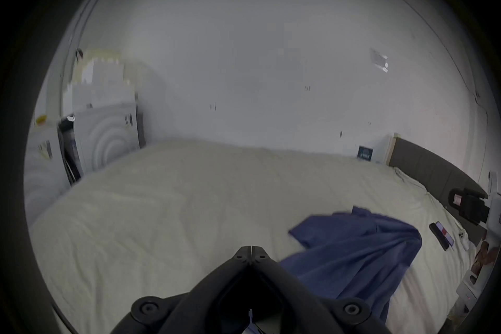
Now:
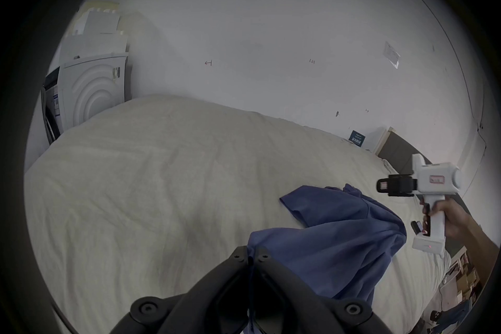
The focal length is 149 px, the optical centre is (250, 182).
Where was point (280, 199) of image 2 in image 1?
[289, 232]
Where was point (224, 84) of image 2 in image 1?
[230, 123]
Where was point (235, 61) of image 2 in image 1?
[236, 100]
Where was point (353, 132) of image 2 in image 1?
[360, 147]
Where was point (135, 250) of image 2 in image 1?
[160, 283]
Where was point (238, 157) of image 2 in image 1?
[248, 197]
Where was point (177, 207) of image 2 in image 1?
[195, 246]
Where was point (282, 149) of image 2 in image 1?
[290, 181]
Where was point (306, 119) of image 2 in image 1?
[312, 145]
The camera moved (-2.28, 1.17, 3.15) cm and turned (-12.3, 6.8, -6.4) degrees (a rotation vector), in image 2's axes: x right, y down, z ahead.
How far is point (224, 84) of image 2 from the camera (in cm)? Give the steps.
Same point in image 1: (230, 123)
Lens distortion: too large to triangulate
Depth ≈ 82.4 cm
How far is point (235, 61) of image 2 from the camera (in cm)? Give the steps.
Same point in image 1: (236, 100)
Lens distortion: too large to triangulate
Depth ≈ 72.8 cm
